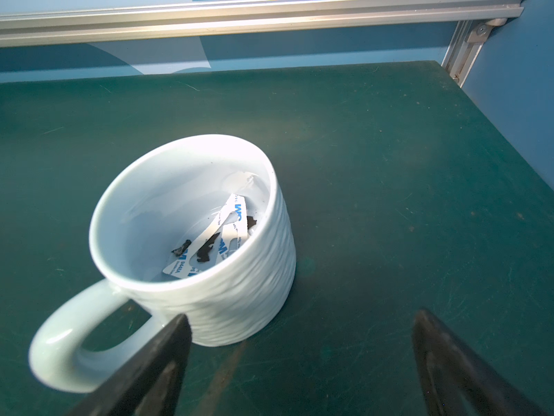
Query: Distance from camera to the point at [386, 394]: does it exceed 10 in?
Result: no
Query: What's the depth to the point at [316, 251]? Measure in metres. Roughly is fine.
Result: approx. 0.19 m
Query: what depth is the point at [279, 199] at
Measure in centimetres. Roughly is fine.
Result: approx. 12 cm
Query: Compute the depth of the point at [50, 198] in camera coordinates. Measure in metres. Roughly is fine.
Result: approx. 0.25 m
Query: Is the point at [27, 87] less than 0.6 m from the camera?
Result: yes
